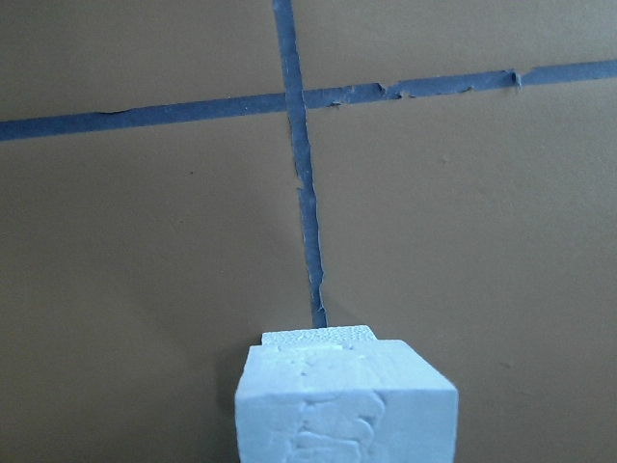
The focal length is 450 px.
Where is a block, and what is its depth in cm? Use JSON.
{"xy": [333, 399], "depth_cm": 13.9}
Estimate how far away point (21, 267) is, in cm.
23.7
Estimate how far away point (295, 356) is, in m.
0.17
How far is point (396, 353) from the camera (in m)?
0.17
